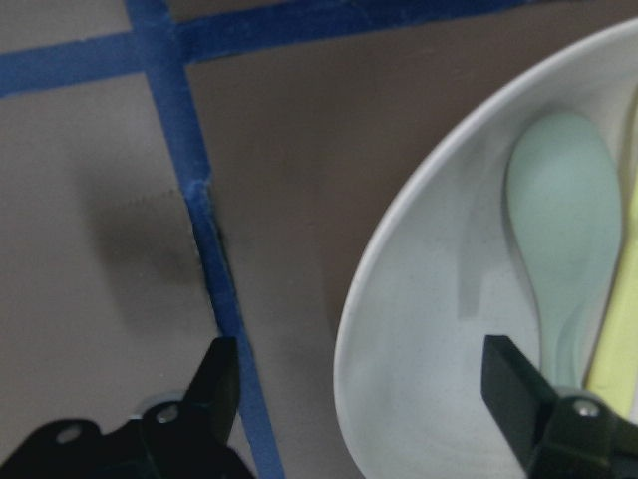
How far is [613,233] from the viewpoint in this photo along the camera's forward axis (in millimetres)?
154

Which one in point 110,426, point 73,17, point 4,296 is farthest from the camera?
point 110,426

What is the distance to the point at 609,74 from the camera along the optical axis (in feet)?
0.44

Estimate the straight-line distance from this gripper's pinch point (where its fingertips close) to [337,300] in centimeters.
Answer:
1.9

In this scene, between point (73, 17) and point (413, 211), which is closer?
point (73, 17)

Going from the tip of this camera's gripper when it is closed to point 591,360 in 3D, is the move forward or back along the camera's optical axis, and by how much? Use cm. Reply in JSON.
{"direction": "forward", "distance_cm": 2.8}

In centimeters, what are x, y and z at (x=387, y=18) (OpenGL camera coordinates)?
(1.7, 6.0, -12.8)

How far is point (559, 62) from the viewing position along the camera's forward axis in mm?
130

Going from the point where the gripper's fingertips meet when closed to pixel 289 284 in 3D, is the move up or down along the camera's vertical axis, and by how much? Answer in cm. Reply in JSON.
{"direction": "up", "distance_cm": 2.3}

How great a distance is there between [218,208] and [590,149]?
0.11m

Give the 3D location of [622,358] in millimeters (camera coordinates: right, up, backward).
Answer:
(115, -47, -181)

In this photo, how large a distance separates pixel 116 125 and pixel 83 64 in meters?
0.02

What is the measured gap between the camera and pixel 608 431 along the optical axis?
3.70 inches

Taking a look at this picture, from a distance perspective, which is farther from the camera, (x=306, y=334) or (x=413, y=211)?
(x=306, y=334)

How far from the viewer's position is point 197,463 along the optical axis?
0.261 feet

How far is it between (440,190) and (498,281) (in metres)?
0.05

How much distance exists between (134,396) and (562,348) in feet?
0.52

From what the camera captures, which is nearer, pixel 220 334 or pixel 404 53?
pixel 404 53

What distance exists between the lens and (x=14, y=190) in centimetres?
12.8

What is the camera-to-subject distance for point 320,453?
0.641ft

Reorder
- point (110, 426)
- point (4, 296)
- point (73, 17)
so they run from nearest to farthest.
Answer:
point (73, 17)
point (4, 296)
point (110, 426)

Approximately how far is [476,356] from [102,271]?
0.455 ft

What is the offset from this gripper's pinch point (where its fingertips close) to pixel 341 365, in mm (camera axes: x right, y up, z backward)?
(-7, 0, 19)

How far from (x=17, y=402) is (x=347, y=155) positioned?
0.14 m

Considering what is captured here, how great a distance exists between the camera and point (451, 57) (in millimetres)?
136

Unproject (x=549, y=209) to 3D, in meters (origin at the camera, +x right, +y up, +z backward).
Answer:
(0.070, 0.009, -0.146)

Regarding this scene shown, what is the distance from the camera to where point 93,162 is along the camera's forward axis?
129 millimetres
